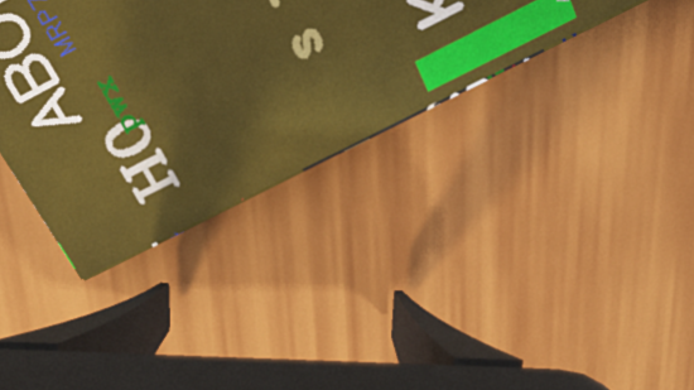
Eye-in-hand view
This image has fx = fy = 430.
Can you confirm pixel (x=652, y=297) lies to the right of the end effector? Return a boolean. true
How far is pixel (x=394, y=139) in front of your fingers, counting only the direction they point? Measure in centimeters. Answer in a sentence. Depth-wise, along the approach, pixel (x=394, y=139) lies in front of the fingers by 0.7 centimeters.
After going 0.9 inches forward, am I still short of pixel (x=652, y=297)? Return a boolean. false
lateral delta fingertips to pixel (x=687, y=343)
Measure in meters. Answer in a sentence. The TCP must translate sideways to align with pixel (x=687, y=343), by 0.140 meters right.
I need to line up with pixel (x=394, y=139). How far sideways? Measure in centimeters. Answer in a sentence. Taken left-right from the claw, pixel (x=394, y=139) is located 3.5 centimeters right.
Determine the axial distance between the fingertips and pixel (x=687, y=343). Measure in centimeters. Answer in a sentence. Depth-wise, along the approach, pixel (x=687, y=343) lies in front of the fingers by 1.4 centimeters.
